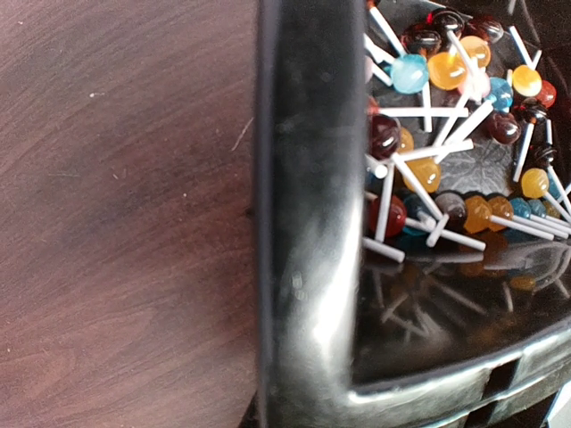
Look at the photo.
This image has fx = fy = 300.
Prompt: does the point at 225,207 exceed 320mm in distance from the camera
Response: No

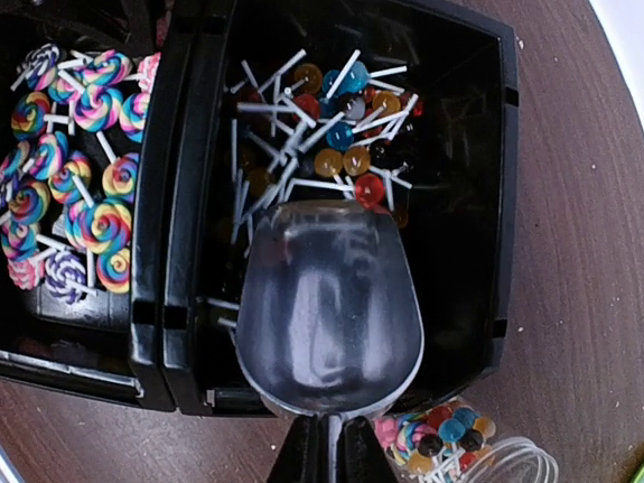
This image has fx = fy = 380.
Prompt: does the point at 563,210 exceed 200mm in distance from the camera
Response: Yes

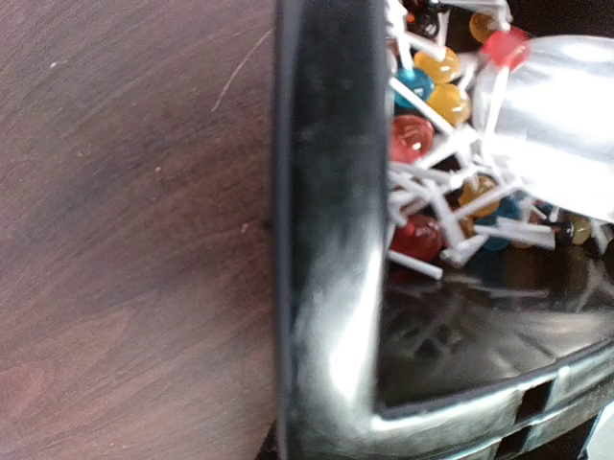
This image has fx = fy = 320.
Prompt: does the point at 214,256 exceed 66mm in distance from the camera
Response: Yes

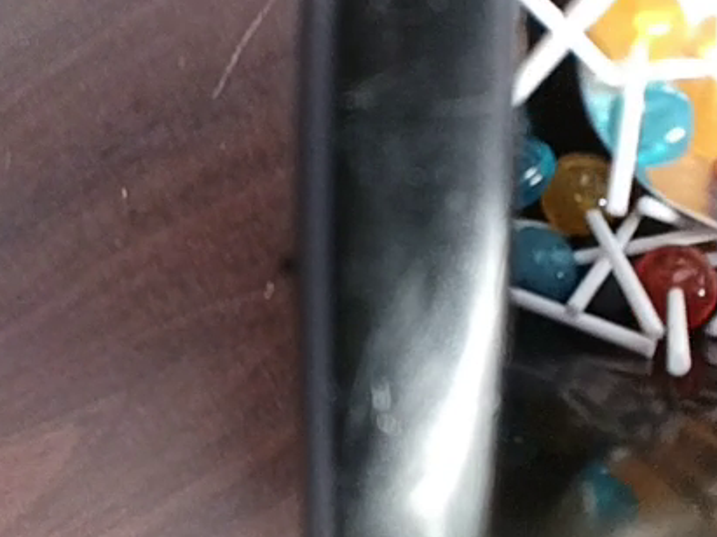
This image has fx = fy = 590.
Prompt: does the point at 129,196 exceed 250mm in distance from the camera
Response: No

